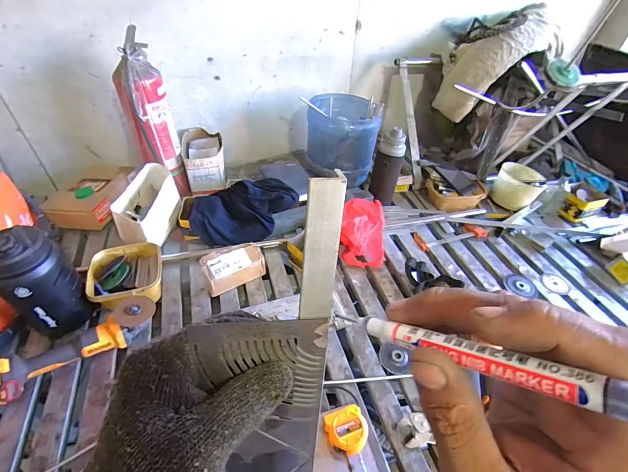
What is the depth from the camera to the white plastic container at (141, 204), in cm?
101.3
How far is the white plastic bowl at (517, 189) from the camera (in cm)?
126.3
